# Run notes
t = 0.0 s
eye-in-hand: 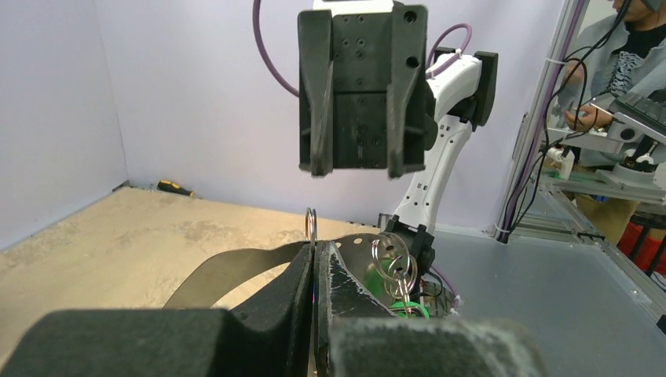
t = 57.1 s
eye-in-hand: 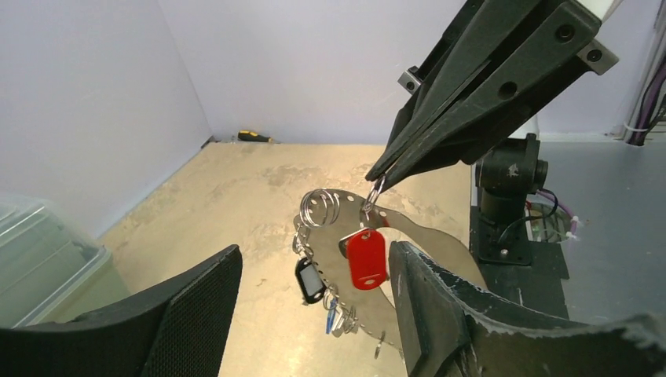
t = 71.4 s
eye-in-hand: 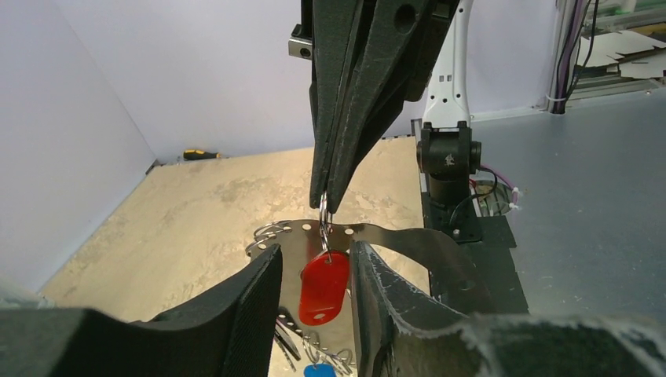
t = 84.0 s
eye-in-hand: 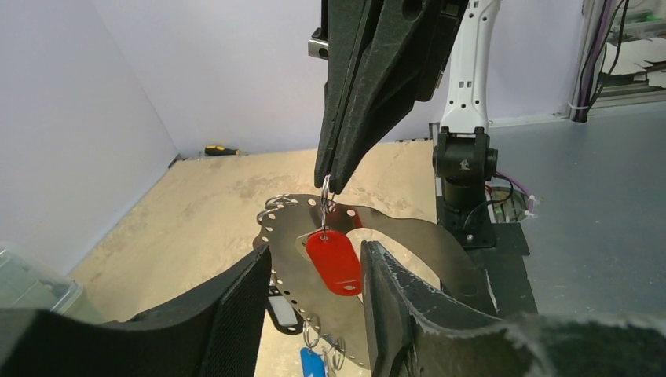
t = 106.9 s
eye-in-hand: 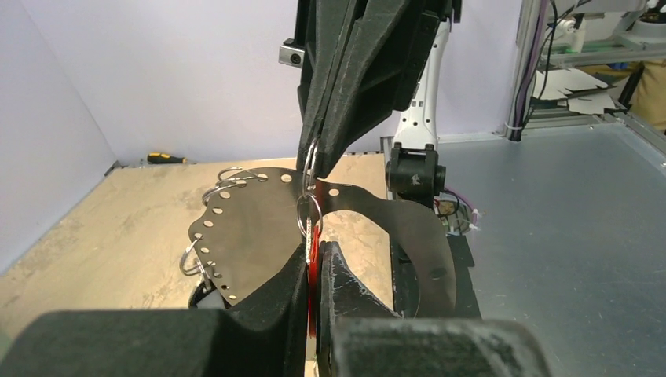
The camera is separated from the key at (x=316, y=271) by 11.5 cm.
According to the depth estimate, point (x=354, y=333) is 3.4 cm from the camera.
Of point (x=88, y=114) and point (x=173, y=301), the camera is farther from point (x=88, y=114).
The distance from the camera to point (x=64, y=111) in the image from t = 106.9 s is 78.7 cm.
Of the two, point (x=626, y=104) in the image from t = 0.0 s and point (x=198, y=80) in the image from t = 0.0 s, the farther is point (x=198, y=80) in the image from t = 0.0 s.
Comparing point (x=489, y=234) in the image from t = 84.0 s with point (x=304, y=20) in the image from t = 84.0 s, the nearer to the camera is point (x=489, y=234) in the image from t = 84.0 s.
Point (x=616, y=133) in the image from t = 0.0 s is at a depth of 71.4 cm.
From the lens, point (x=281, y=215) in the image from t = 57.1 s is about 65.8 cm away.
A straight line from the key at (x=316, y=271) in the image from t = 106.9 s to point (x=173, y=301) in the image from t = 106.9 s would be 50.3 cm long.
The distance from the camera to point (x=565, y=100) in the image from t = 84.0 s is 71.8 cm.
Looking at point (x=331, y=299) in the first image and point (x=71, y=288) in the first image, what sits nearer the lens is point (x=331, y=299) in the first image.
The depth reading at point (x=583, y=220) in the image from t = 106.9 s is 55.8 cm.
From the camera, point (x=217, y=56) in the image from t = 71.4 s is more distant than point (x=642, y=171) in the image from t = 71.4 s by 23.5 cm.
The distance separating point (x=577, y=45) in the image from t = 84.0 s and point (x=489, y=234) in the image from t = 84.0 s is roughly 43.4 cm.
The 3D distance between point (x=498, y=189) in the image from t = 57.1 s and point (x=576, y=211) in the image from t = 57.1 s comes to 16.9 cm.
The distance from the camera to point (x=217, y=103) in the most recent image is 81.6 cm.
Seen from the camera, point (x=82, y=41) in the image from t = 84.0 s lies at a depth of 74.3 cm.
